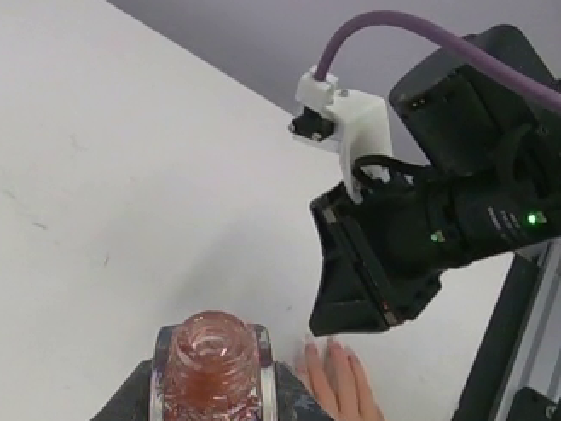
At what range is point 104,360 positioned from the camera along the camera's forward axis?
1.762 feet

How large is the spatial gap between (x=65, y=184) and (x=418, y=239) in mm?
358

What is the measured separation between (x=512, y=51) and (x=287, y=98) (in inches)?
19.46

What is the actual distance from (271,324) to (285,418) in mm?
506

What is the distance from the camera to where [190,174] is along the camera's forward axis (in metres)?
0.677

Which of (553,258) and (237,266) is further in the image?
(553,258)

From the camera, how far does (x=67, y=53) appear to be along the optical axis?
0.717 m

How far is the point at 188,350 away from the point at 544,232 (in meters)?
0.298

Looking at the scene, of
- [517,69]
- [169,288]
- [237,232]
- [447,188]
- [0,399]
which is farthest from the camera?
[237,232]

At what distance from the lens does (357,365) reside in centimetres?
59.1

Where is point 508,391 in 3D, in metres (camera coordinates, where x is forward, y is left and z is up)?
(0.649, -0.221, -0.175)

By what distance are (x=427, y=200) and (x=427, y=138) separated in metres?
0.046

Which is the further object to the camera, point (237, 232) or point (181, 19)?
point (181, 19)

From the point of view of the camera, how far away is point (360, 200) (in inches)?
16.89

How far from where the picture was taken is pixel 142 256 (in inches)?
23.86

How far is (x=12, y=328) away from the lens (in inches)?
20.81

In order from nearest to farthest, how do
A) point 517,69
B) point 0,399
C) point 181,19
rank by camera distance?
point 517,69
point 0,399
point 181,19

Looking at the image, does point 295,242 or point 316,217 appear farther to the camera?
point 295,242

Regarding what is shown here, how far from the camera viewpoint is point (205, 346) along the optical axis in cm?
11.0

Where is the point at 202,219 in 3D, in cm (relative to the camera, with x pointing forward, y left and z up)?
(65.1, 7.6, -0.9)

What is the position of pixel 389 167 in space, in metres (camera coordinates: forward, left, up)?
(0.415, -0.065, 0.025)

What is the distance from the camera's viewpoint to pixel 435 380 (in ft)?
2.066

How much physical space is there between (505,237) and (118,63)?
49.2cm
